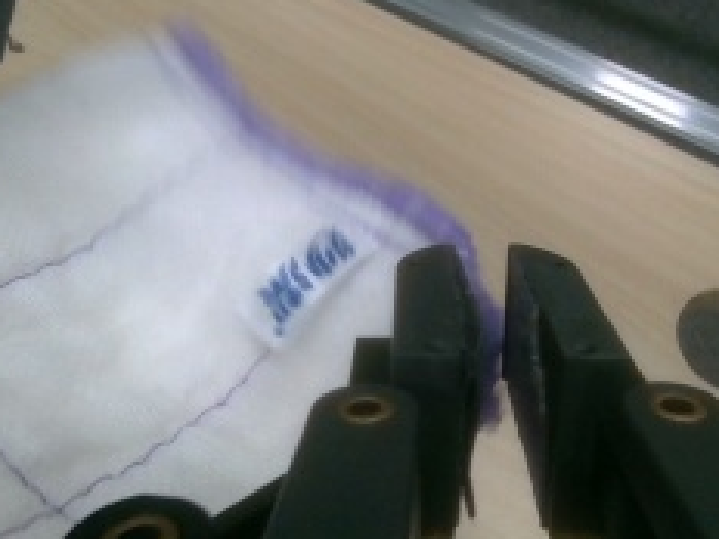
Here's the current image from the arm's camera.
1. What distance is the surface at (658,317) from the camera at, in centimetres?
roughly 29.0cm
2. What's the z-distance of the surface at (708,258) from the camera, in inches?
roughly 11.8in
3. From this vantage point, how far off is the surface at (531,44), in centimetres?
roughly 117.7cm
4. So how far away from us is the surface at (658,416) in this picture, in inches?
roughly 2.5in
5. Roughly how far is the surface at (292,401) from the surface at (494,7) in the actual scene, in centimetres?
roughly 114.7cm
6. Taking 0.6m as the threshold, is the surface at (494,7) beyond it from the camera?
yes
